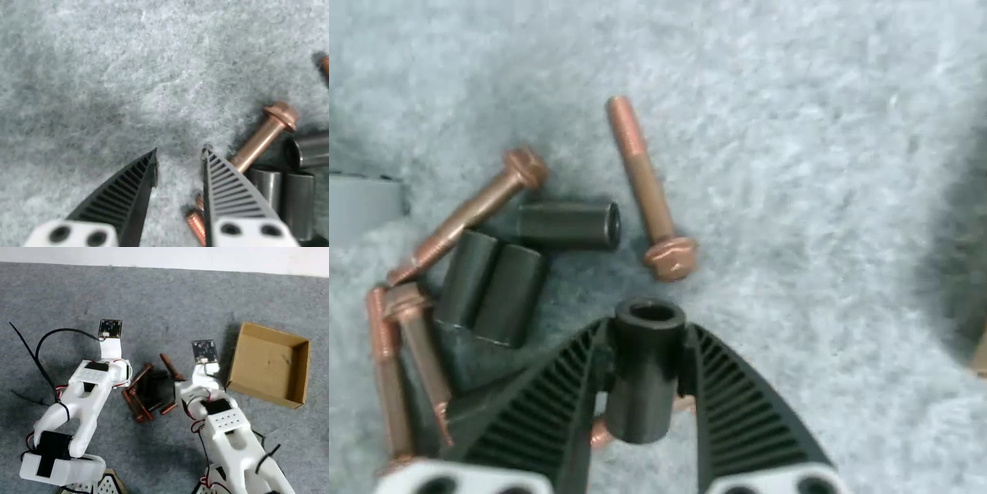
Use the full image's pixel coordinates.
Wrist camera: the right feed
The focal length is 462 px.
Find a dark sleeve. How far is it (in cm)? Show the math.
Position in the image: (641, 387)
Opposite edges: (640, 444), (651, 300)
Span in pixels = √((651 - 640)² + (444 - 300)²) = 144 px
Real span ≈ 3.9 cm
Depth = focal length · real span / span in pixels = 462 · 3.9 / 144 = 12.5 cm
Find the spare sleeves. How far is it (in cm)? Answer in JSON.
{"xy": [508, 294], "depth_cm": 16.4}
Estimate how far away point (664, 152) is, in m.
0.178
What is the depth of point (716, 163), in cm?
17.5
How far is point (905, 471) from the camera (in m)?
0.144
